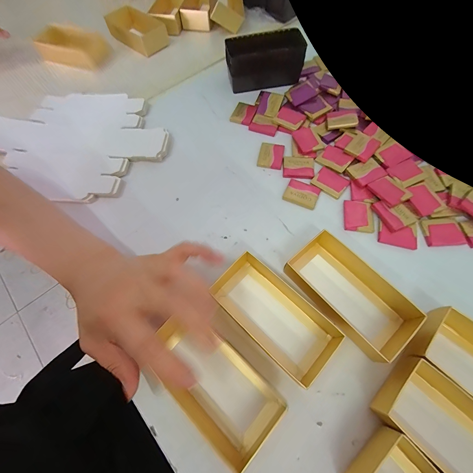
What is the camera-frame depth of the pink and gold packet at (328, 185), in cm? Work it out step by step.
Opposite edges: (317, 173), (344, 190)
Actual size parallel to the image plane ~ 4.0 cm
Size in pixels = sqrt((344 - 317)**2 + (190 - 173)**2) = 32 px
Focal length ~ 250 px
Depth = focal length * actual size / size in pixels = 250 * 4.0 / 32 = 31.2 cm
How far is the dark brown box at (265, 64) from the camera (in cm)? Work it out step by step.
Opposite edges: (226, 61), (306, 48)
Actual size parallel to the image plane ~ 12.7 cm
Size in pixels = sqrt((306 - 226)**2 + (61 - 48)**2) = 81 px
Depth = focal length * actual size / size in pixels = 250 * 12.7 / 81 = 39.2 cm
